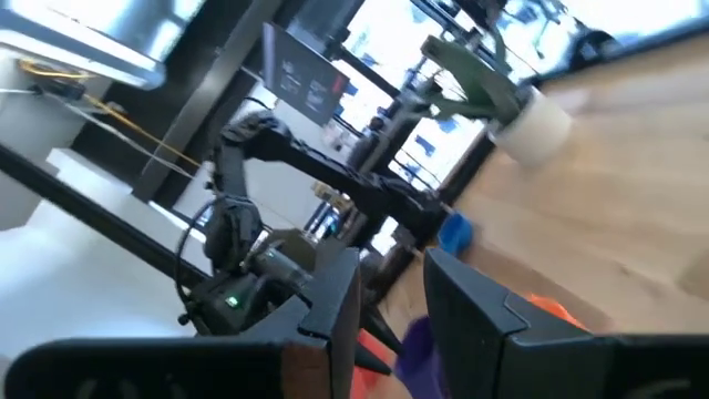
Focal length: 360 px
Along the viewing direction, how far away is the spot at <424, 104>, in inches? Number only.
22.3
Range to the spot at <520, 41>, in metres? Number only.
3.286
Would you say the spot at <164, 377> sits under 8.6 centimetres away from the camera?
Yes.
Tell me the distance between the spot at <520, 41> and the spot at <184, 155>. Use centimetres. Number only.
326.8
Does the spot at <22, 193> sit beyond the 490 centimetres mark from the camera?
No.
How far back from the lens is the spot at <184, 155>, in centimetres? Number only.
328.7
